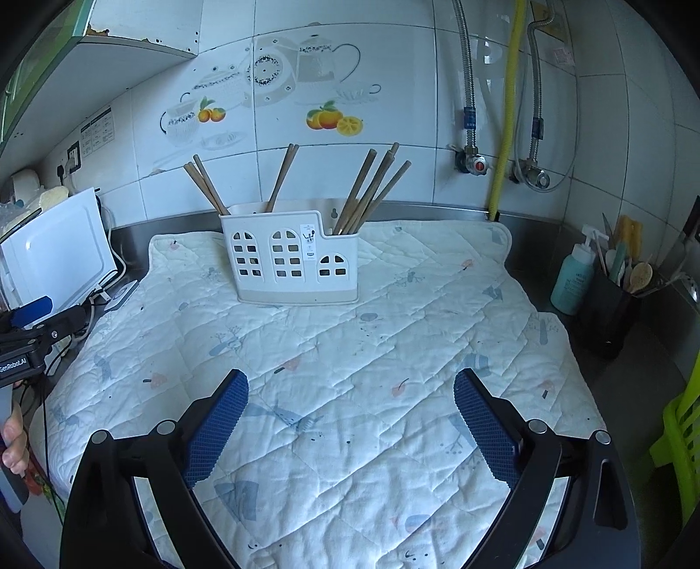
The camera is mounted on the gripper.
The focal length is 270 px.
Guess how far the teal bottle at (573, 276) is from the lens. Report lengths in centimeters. 33.9 centimeters
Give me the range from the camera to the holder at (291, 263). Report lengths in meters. 0.361 meters
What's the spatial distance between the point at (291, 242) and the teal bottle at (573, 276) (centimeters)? 45.9 centimeters
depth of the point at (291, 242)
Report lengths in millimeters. 343 millimeters
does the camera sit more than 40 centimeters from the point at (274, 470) no
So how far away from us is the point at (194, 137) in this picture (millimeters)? 409 millimeters
